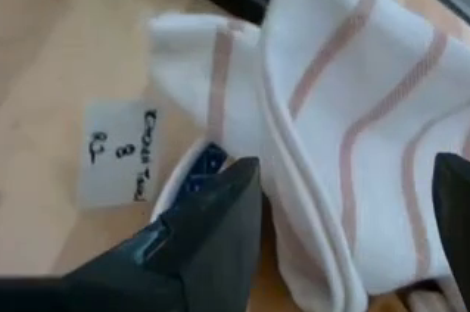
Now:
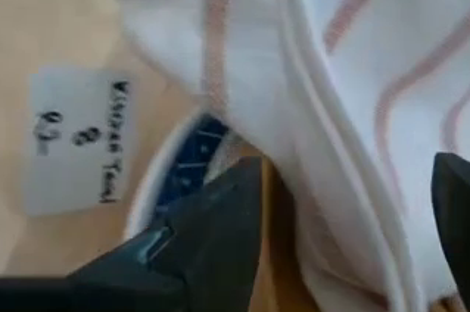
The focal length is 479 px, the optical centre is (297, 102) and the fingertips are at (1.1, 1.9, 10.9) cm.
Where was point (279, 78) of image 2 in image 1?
[264, 118]
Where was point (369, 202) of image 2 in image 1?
[318, 219]
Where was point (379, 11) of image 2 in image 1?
[337, 71]
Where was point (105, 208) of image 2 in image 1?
[136, 205]
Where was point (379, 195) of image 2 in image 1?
[325, 213]
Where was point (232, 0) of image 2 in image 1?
[233, 55]
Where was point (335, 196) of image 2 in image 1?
[296, 212]
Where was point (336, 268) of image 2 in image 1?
[301, 264]
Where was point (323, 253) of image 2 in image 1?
[293, 253]
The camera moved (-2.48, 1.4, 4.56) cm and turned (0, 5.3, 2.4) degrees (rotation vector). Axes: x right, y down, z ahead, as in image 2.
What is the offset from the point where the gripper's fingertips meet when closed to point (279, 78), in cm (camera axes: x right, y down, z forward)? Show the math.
Match in image 1: (264, 118)
Lens distortion: small
Corrected for the turn = (264, 118) rotated by (0, -5.3, -2.4) degrees = (220, 120)
Shift in x = 220 - 279 = -59 px
Pixels from centre = 220 - 297 = -77 px
Depth = (focal length * move right - pixels from centre * move ahead) / shift = (479 * (-2.48) - (-77) * 4.56) / (-59) = (-1187.92 - (-351.12)) / (-59) = -836.8 / (-59) = 14.2 cm
Right of the camera = (x - centre x) * depth / focal length = (279 - 297) * 14.2 / 479 = -0.5 cm
Down from the camera = (y - centre y) * depth / focal length = (78 - 102) * 14.2 / 479 = -0.7 cm
Offset = (right, down, depth) - fingertips = (-0.5, -0.7, 14.2) - (1.1, 1.9, 10.9) = (-1.6, -2.6, 3.3) cm
Between the fingers? no
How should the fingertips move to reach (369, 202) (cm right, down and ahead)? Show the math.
Match in image 1: (318, 219)
Lens distortion: small
Corrected for the turn = (318, 219) rotated by (0, -5.3, -2.4) degrees = (279, 219)
Shift in x = 279 - 369 = -90 px
Pixels from centre = 279 - 297 = -18 px
Depth = (focal length * move right - pixels from centre * move ahead) / shift = (479 * (-2.48) - (-18) * 4.56) / (-90) = (-1187.92 - (-82.08)) / (-90) = -1105.84 / (-90) = 12.3 cm
Right of the camera = (x - centre x) * depth / focal length = (369 - 297) * 12.3 / 479 = 1.8 cm
Down from the camera = (y - centre y) * depth / focal length = (202 - 102) * 12.3 / 479 = 2.6 cm
Offset = (right, down, depth) - fingertips = (1.8, 2.6, 12.3) - (1.1, 1.9, 10.9) = (0.7, 0.7, 1.4) cm
Between the fingers? maybe
